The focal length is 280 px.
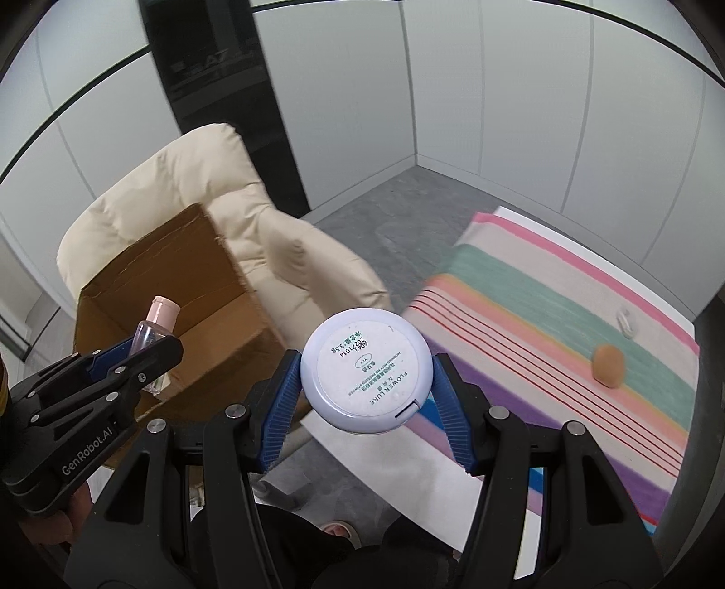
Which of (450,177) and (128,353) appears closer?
(128,353)

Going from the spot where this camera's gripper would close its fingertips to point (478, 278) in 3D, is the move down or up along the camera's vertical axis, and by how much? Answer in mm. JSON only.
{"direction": "up", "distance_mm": 48}

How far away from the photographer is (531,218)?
1154 millimetres

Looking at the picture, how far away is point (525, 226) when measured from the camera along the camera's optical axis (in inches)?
18.80

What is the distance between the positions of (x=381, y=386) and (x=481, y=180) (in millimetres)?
1463

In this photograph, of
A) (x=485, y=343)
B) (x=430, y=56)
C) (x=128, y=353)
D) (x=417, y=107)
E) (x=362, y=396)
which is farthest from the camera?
(x=417, y=107)

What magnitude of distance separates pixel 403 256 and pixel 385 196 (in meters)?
0.45

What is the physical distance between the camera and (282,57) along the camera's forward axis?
0.75m

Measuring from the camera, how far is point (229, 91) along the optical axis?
2.349ft

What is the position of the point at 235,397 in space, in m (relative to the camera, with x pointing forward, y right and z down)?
(0.223, -0.117, 0.103)

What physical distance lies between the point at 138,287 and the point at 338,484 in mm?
676

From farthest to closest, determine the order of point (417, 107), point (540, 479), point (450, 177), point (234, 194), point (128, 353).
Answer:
point (450, 177) > point (417, 107) > point (234, 194) > point (540, 479) > point (128, 353)

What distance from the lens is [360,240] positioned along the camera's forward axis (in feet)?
4.00

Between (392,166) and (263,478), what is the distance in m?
1.56

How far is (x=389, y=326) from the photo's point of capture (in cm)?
12.1

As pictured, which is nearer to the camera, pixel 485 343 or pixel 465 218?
pixel 485 343

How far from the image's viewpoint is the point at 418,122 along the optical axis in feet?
4.45

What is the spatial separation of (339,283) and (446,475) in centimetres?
28.8

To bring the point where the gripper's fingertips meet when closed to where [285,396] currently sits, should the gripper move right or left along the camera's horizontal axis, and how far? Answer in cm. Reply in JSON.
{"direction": "left", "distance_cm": 3.0}

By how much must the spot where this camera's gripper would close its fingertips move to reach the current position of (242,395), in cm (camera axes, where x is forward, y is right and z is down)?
(10.0, -11.4, 6.7)

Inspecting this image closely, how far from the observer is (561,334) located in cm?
33.1

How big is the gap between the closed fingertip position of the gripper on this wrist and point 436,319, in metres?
0.27

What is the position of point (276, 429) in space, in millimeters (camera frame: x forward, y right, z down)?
(80, -29, 48)

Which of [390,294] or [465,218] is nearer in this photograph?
[390,294]

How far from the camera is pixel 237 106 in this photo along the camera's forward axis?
0.77 m

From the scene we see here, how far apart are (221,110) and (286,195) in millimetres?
483

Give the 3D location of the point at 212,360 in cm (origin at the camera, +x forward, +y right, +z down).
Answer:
(43.0, -26.6, 13.3)
